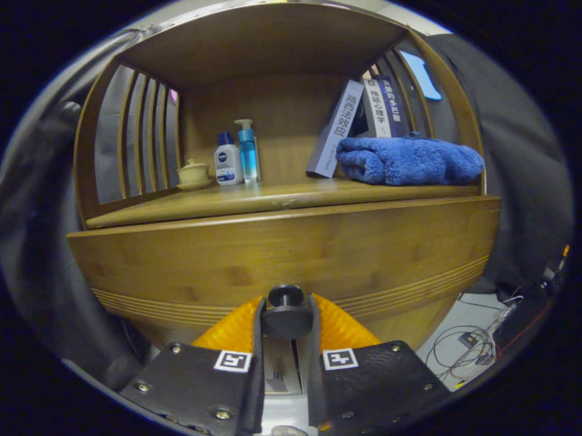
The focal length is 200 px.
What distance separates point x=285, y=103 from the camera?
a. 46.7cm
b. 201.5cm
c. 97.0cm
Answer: a.
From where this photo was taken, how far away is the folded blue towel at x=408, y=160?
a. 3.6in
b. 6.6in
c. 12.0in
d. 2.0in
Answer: b.
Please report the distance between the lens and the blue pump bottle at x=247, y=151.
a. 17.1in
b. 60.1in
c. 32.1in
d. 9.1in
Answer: a.
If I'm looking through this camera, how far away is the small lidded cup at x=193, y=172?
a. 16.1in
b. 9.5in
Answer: a.
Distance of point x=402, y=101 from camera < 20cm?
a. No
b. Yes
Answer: a.
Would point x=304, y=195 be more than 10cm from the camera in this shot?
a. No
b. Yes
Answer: b.
